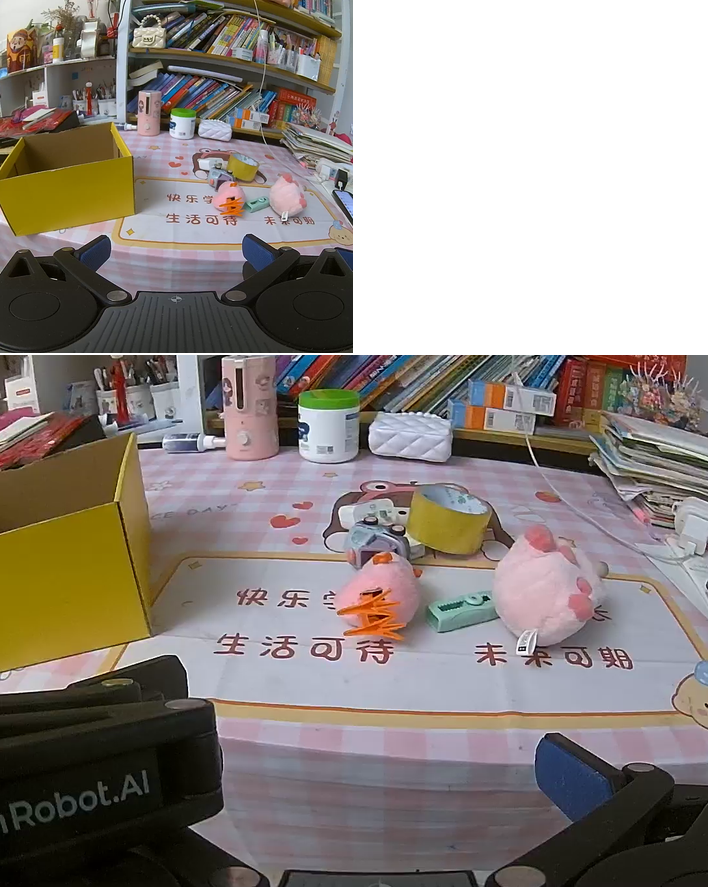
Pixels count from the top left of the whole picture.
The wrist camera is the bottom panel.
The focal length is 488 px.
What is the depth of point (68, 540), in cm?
28.7
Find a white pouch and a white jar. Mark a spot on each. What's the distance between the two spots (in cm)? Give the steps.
White pouch: at (411, 433), depth ≈ 68.0 cm
White jar: at (329, 428), depth ≈ 65.6 cm
Gap in the image plane ≈ 11.8 cm
Depth gap = 68.0 - 65.6 = 2.4 cm
Straight-line distance = √(gap in the image plane² + depth gap²) = √(11.8² + 2.4²) = 12.0 cm
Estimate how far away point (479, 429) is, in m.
0.755
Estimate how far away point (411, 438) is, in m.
0.682
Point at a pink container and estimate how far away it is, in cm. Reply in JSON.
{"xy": [248, 405], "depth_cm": 64.9}
